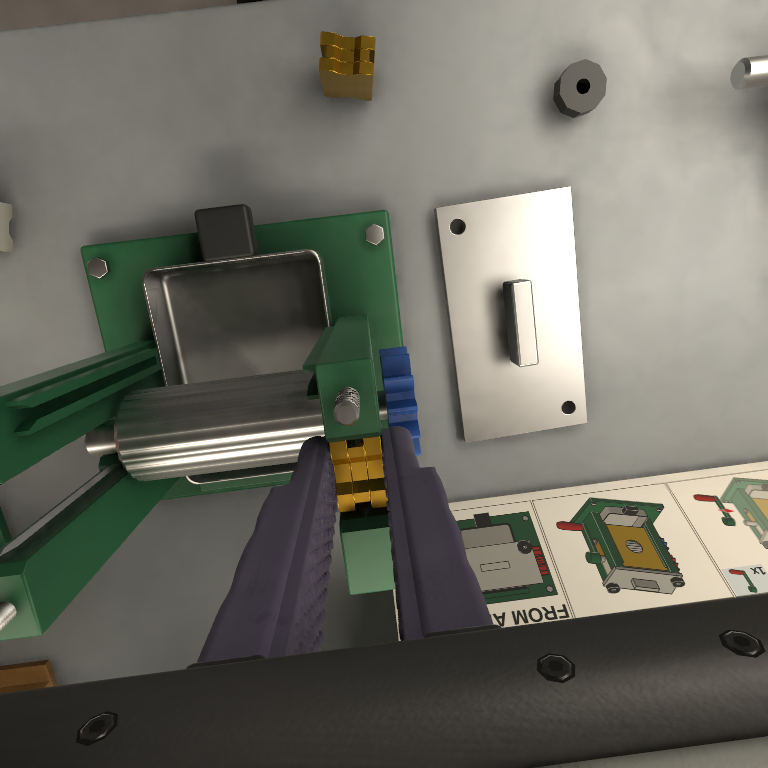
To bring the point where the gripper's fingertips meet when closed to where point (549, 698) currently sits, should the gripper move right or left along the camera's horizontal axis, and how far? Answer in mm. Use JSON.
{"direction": "right", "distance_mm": 30}

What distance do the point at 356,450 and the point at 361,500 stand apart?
2.0 centimetres

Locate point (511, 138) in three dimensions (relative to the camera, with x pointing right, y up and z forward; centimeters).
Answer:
(8.3, 16.0, 33.3)

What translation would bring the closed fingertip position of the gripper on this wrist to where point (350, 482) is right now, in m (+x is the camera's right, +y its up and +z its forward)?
(-0.003, -0.007, -0.011)

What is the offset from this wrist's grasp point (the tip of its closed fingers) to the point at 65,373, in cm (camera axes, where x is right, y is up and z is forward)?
(-13.2, 3.5, 2.2)

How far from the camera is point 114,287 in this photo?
33.2 centimetres

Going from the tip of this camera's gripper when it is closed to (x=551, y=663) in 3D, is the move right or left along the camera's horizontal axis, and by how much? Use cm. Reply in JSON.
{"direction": "right", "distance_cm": 3.1}

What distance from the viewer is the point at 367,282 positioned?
338mm

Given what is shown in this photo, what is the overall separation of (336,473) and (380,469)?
17 mm

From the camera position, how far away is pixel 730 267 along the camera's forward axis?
1.173 feet

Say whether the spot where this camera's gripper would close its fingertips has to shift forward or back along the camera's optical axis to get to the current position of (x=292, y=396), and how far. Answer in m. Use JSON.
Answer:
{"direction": "forward", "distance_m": 0.053}

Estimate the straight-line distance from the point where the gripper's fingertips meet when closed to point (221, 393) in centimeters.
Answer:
9.6

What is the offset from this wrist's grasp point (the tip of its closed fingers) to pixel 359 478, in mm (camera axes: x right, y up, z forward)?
(1, -6, -11)

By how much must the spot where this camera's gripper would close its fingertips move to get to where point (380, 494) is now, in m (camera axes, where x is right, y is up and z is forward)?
(0.009, -0.011, -0.013)

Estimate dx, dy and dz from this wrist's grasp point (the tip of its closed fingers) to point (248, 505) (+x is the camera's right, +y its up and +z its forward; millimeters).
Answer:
(-91, -61, 176)

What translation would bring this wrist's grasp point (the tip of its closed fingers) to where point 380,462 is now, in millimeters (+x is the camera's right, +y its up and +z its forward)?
(9, 1, -12)

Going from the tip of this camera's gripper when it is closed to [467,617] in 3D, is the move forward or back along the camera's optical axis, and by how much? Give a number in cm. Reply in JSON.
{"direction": "back", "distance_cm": 11.5}

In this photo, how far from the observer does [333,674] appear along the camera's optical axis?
0.068 metres

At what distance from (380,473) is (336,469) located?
17 millimetres

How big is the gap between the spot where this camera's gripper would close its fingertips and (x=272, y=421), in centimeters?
6.9
